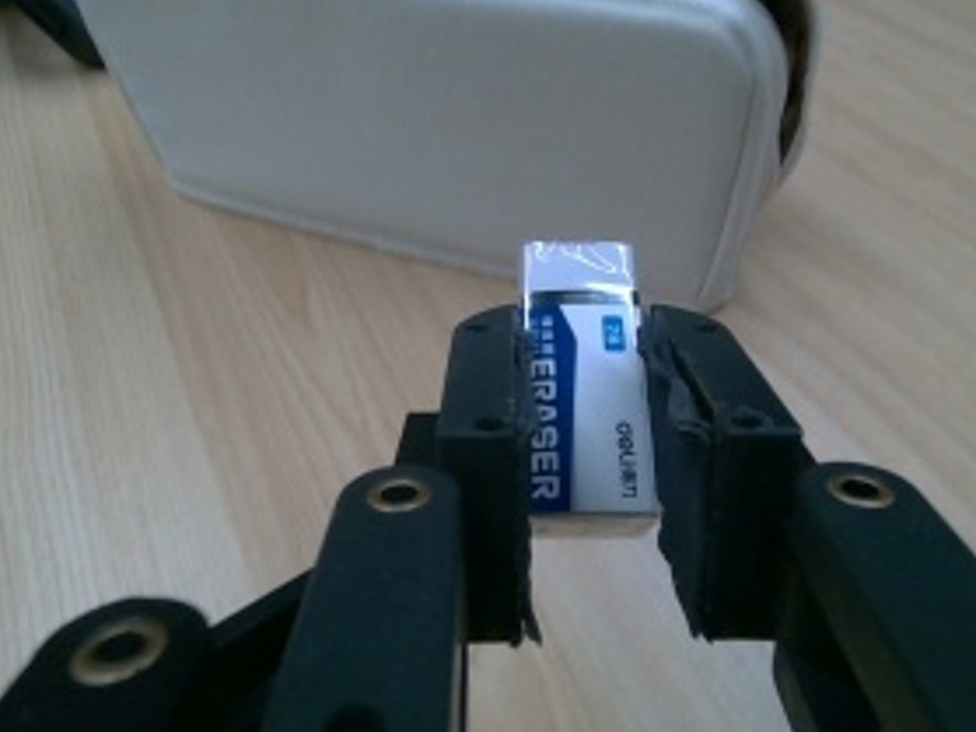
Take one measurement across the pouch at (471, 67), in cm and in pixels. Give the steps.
True span ≈ 21.0 cm
Edges: (83, 4), (798, 121)
Apparent span = √((798 − 83)² + (121 − 4)²) = 725 px
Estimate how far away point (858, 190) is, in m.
0.286
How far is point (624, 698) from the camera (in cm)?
15.9
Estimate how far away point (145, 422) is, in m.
0.207
